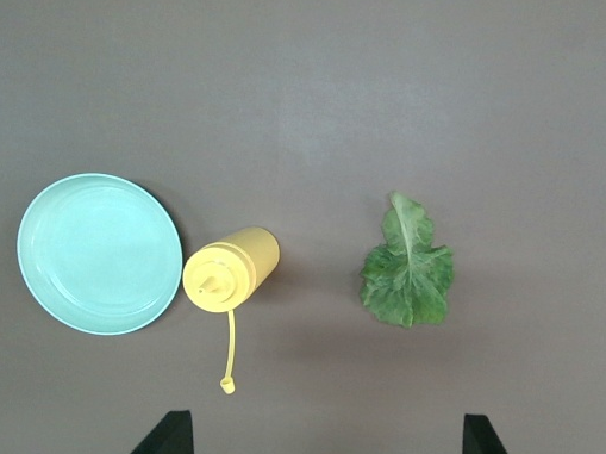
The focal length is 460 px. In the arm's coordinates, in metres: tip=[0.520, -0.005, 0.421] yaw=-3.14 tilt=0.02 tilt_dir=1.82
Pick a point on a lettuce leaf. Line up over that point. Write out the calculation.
Lettuce leaf: pixel (406, 269)
Where the gripper would land: (348, 258)
Gap right in the picture ≈ 0.071 m
Gap up in the picture ≈ -0.012 m
Picture right, in the arm's axes = (cos(yaw), sin(yaw)) = (cos(-3.14), sin(-3.14)) = (-1.000, -0.002)
Picture up, in the arm's axes = (-sin(yaw), cos(yaw)) = (0.002, -1.000)
Move = gap right × picture right + gap up × picture up = 0.071 × (-1.000, -0.002) + (-0.012) × (0.002, -1.000) = (-0.071, 0.012) m
New position = tip + move = (0.520, -0.005) + (-0.071, 0.012) = (0.449, 0.007) m
Length of the move = √((-0.071)² + 0.012²) = 0.072 m
Already lined up (within 0.02 m)? 0.072 ≥ 0.02, so no
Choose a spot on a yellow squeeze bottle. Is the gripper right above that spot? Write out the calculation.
Yellow squeeze bottle: pixel (229, 271)
Where the gripper would land: (348, 258)
Gap right in the picture ≈ -0.105 m
Gap up in the picture ≈ 0.014 m, ignoring height (the point only appears below the landing spot because of the viewpoint)
Picture right, in the arm's axes = (cos(yaw), sin(yaw)) = (cos(-3.14), sin(-3.14)) = (-1.000, -0.002)
Picture up, in the arm's axes = (-sin(yaw), cos(yaw)) = (0.002, -1.000)
Move = gap right × picture right + gap up × picture up = -0.105 × (-1.000, -0.002) + 0.014 × (0.002, -1.000) = (0.105, -0.014) m
New position = tip + move = (0.520, -0.005) + (0.105, -0.014) = (0.625, -0.019) m
Length of the move = √(0.105² + (-0.014)²) = 0.106 m
Lined up (within 0.02 m)? 0.106 ≥ 0.02, so no
